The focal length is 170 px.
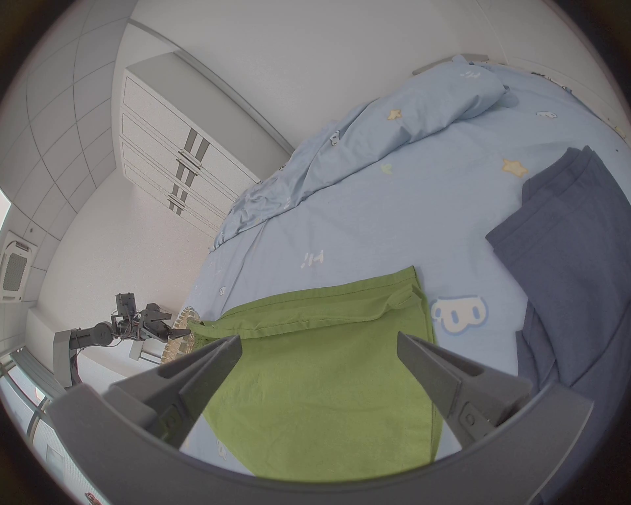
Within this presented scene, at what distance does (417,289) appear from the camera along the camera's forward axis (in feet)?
0.471

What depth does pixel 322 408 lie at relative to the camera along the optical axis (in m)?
0.131

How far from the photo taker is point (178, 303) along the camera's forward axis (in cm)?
261.6

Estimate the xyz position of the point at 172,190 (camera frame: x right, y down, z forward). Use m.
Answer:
(-1.585, -0.698, 1.479)

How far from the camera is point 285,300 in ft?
0.889

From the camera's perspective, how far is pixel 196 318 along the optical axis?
46.7 centimetres

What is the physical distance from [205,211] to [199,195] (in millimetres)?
260

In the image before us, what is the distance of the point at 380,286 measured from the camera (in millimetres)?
183

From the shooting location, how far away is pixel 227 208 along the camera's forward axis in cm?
156.4

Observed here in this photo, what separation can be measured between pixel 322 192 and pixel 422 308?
0.364 meters

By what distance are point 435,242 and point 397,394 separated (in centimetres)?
15.7

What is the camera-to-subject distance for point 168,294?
2475mm

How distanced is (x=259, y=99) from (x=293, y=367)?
1.690 m

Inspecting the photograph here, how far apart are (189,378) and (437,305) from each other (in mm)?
185

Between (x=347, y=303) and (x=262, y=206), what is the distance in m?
0.545

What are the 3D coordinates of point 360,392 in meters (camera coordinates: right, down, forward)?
(0.042, 0.127, 0.125)

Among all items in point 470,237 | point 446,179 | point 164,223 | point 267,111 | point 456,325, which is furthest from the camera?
point 164,223

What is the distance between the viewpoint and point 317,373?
16.1cm

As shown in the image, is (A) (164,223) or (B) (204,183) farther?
(A) (164,223)

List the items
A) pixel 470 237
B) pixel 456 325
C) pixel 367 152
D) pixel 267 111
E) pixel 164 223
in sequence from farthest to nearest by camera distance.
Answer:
pixel 164 223, pixel 267 111, pixel 367 152, pixel 470 237, pixel 456 325

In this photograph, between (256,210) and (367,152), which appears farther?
(256,210)

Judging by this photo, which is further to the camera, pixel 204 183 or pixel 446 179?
pixel 204 183

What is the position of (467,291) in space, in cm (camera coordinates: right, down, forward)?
(14.0, 3.5, 12.1)
